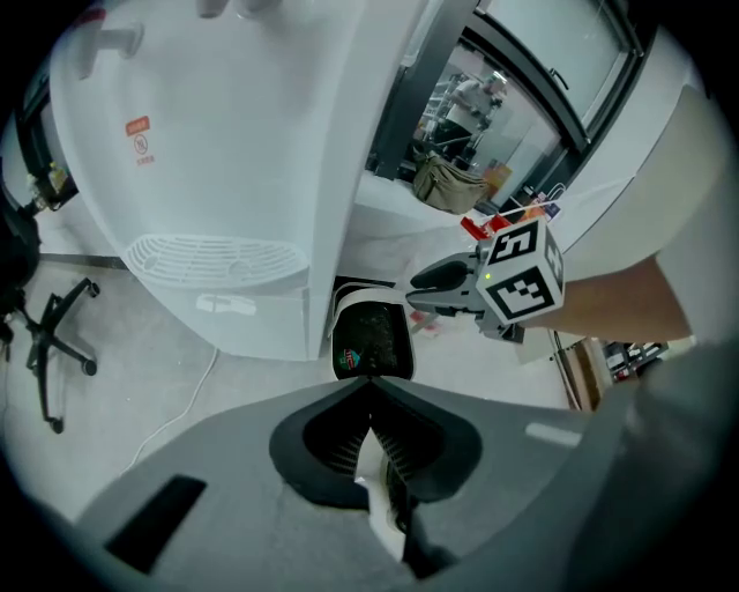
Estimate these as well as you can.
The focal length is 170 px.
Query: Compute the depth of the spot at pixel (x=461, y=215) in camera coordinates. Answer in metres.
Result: 0.614 m
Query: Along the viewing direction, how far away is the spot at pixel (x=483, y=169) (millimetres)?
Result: 852 mm
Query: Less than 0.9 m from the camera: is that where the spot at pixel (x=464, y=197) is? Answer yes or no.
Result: yes
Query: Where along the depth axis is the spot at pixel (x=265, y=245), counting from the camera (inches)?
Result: 6.0 in
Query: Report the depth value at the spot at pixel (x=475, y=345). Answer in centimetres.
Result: 77.2 cm
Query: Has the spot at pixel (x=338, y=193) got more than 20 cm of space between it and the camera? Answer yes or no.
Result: no
